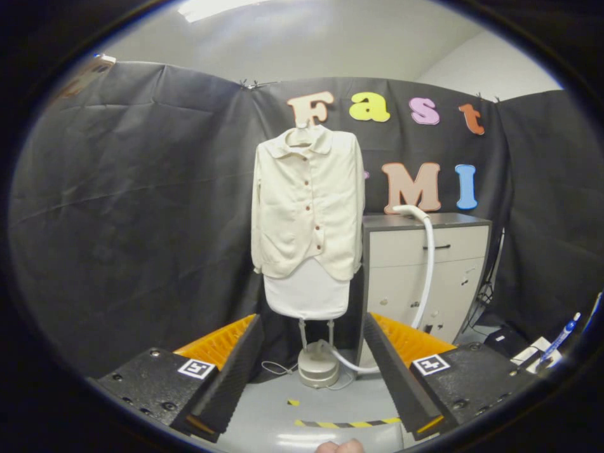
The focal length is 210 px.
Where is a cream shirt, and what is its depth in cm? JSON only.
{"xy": [308, 182], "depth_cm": 72.9}
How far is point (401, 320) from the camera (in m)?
0.741
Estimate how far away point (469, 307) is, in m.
0.704
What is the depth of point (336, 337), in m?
1.112
